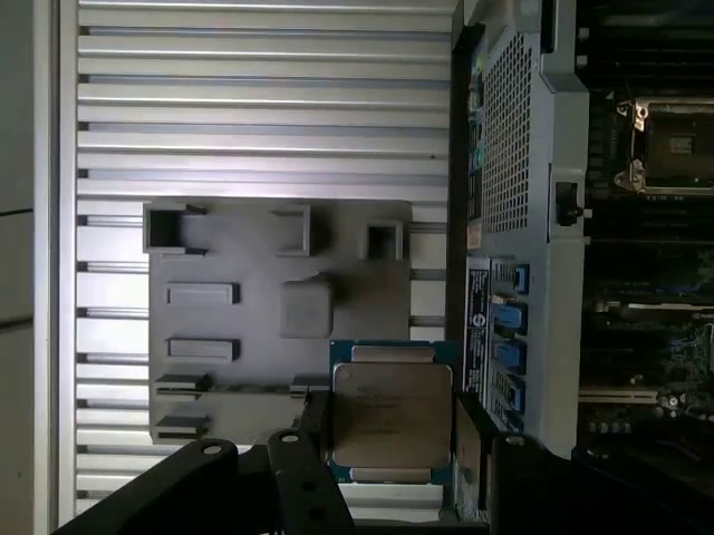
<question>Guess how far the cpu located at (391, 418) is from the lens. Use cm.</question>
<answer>Estimated at 15.7 cm.</answer>
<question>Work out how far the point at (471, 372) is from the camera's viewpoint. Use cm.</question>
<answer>It's about 35.3 cm away.</answer>
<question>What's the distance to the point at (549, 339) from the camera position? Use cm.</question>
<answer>19.9 cm.</answer>
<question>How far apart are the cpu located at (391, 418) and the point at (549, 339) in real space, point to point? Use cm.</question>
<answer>It comes to 8.9 cm.</answer>
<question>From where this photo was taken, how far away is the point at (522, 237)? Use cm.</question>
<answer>23.3 cm from the camera.</answer>
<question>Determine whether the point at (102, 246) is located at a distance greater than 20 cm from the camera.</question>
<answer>yep</answer>
